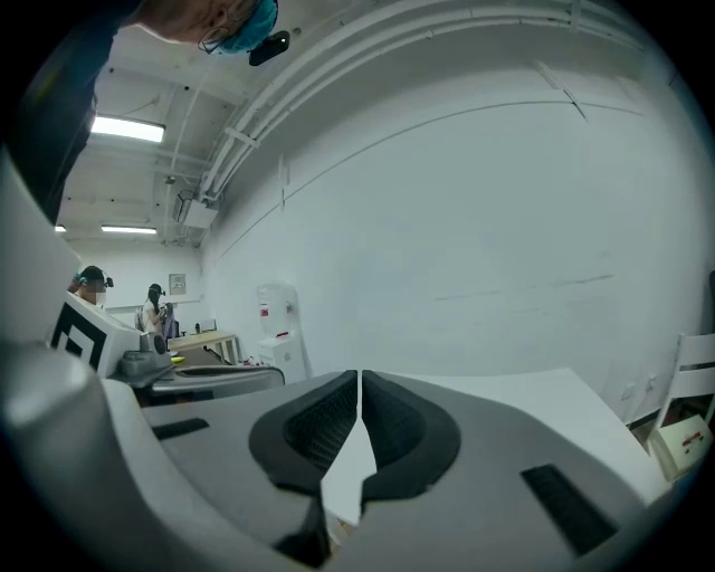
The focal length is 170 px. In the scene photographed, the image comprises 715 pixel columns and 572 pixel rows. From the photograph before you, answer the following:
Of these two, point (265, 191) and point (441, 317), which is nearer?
point (441, 317)

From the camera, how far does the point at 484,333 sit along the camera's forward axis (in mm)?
695

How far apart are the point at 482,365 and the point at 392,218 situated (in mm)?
933

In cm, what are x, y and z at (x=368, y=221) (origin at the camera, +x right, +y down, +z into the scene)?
(6.3, -40.4, 101.4)

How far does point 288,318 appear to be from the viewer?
1.38m

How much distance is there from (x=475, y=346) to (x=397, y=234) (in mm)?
729

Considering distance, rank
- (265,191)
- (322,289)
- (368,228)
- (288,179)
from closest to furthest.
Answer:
(368,228)
(322,289)
(288,179)
(265,191)

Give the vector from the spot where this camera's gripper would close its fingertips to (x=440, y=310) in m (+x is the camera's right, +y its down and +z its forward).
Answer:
(0.431, 0.069, 0.706)

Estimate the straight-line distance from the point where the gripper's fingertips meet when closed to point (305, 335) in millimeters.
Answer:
1397

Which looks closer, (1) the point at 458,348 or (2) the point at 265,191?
(1) the point at 458,348

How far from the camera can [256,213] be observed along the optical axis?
1805 mm

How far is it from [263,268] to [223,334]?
163.8 cm

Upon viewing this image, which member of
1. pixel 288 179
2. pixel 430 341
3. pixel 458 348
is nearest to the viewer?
pixel 458 348

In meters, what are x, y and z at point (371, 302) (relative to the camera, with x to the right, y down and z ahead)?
(0.082, 0.097, 1.028)

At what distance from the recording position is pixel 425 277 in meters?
0.85

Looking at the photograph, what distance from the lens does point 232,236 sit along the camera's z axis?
2.26 metres

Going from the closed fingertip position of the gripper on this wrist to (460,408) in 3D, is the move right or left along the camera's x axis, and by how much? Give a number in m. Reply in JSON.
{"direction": "right", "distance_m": 0.052}

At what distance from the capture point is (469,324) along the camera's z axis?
0.73m

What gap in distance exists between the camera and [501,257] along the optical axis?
25.37 inches

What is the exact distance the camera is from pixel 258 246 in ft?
5.83

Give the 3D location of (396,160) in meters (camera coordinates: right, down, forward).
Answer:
(0.234, -0.778, 0.887)

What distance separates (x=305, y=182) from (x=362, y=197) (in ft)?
2.17

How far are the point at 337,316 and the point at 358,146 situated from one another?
4.095 feet

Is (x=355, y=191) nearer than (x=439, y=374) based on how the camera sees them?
No

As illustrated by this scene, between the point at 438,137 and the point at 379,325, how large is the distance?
1181mm

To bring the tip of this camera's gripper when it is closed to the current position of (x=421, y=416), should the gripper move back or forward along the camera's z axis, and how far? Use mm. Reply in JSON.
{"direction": "back", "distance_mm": 49}

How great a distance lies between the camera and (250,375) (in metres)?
0.11
